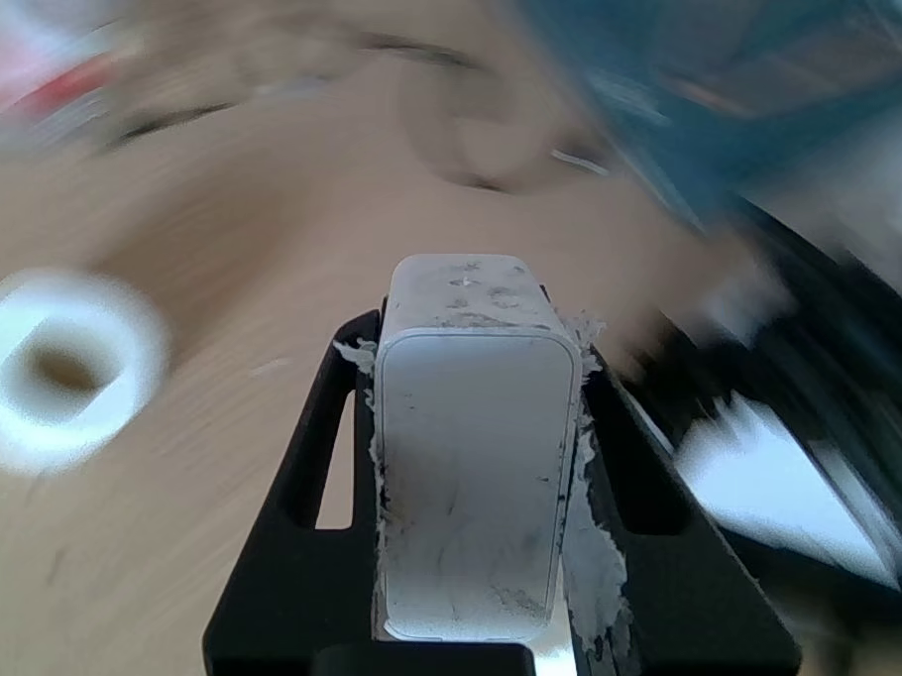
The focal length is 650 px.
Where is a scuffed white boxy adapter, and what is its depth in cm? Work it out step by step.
Location: (474, 477)
Endpoints: (375, 445), (574, 450)
Apparent size = sqrt((574 - 375)^2 + (450 - 445)^2) = 199 px
Actual size: about 3.3 cm
Distance from the camera = focal length * actual size / apparent size = 650 * 3.3 / 199 = 10.8 cm
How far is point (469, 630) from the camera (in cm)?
11.9
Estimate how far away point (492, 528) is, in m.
0.112
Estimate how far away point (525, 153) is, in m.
0.615
